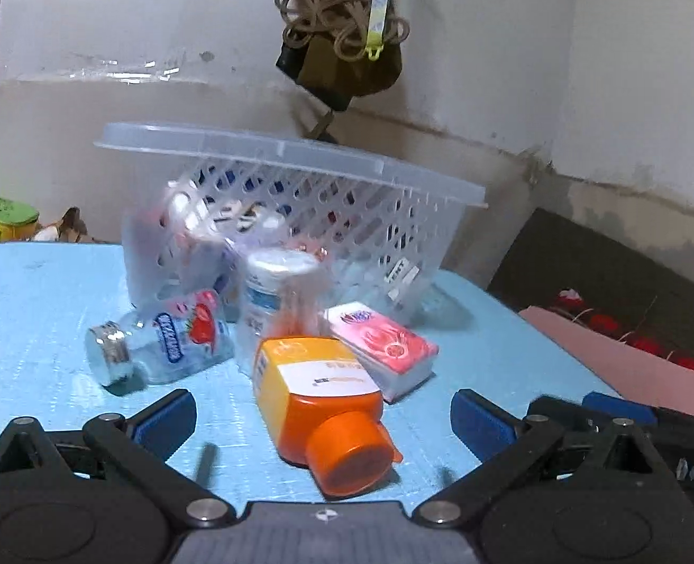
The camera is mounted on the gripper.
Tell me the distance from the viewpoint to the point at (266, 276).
About 19.5cm.

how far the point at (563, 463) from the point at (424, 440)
About 12.7cm.

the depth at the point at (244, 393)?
About 20.3cm.

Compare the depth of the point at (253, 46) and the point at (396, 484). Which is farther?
The point at (253, 46).

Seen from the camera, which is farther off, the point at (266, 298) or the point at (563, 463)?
The point at (266, 298).

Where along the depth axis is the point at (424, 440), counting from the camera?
About 20.1cm.

